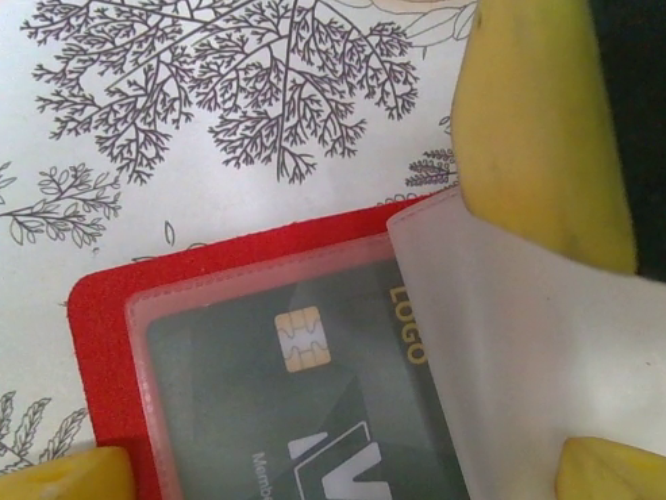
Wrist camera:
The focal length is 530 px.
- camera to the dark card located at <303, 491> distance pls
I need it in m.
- 0.097 meters or so.
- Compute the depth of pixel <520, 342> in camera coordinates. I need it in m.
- It's 0.100 meters away.
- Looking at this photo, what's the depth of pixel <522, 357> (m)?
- Close to 0.099 meters.
